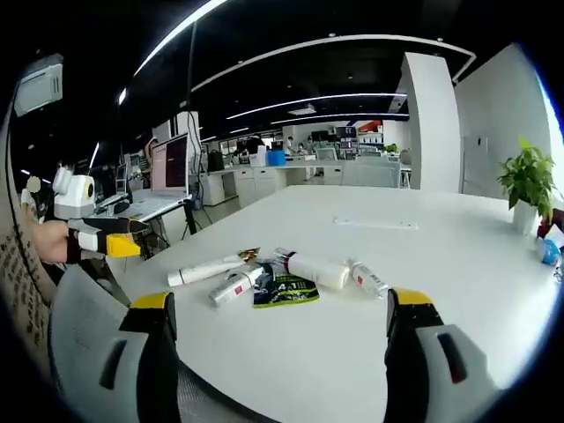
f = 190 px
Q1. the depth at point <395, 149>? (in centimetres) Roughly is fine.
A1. about 424 cm

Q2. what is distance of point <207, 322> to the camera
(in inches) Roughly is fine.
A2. about 10 in

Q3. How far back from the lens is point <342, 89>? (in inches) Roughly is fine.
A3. about 147 in

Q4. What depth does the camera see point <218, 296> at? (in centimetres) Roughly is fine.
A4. about 28 cm

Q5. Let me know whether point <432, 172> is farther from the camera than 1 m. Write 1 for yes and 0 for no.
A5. 1

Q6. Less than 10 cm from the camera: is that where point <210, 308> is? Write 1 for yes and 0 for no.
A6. 0

